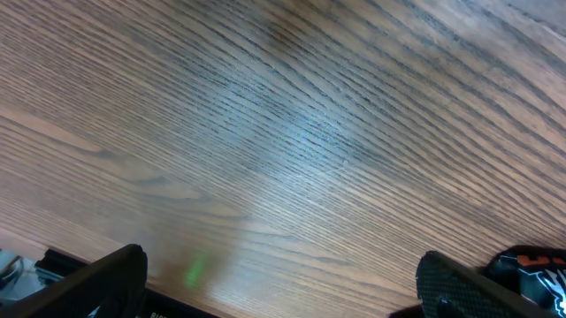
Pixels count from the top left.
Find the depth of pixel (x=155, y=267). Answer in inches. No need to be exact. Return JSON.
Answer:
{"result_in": 11}
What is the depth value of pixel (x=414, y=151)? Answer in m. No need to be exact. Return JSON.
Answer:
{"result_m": 0.14}
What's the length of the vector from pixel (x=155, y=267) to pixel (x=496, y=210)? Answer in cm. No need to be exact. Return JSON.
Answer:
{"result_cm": 28}
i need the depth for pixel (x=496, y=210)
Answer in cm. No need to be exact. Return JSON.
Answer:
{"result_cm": 15}
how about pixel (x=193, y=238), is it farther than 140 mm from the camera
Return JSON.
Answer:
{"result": true}
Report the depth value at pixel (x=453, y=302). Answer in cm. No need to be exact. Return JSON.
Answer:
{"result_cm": 8}
